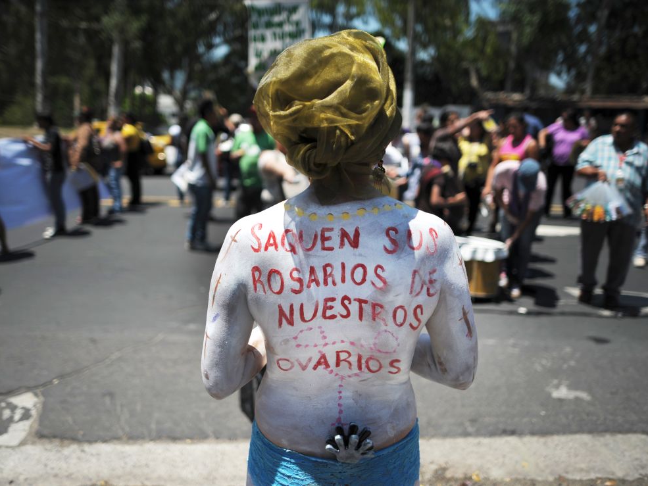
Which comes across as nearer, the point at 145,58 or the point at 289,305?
the point at 289,305

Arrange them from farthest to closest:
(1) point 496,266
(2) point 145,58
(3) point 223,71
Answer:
(3) point 223,71 → (2) point 145,58 → (1) point 496,266

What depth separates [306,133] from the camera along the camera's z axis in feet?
4.48

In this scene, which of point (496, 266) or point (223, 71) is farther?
point (223, 71)

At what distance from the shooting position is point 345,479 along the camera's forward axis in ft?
4.78

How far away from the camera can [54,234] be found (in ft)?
29.4

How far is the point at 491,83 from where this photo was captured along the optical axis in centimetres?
5012

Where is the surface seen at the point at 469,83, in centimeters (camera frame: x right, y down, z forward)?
(1160, -1276, 4643)

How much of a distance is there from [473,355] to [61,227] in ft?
29.1

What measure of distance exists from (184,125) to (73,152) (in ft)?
9.80

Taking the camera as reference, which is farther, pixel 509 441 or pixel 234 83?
pixel 234 83

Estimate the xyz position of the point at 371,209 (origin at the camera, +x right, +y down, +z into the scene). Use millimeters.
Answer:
(115, -81, 1404)

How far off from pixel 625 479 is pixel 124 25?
2491cm

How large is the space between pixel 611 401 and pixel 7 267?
6752 mm

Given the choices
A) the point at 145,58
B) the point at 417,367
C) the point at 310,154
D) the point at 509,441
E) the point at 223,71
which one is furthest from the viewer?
the point at 223,71

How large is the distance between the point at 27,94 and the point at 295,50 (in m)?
38.6

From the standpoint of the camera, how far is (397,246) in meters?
1.38

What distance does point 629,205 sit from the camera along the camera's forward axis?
5590mm

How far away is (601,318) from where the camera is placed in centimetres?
574

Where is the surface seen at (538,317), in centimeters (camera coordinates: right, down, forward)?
(211, 74, 575)

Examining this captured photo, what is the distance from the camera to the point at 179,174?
32.0 ft

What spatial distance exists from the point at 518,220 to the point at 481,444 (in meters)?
3.31

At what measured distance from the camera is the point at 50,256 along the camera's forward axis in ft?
25.4
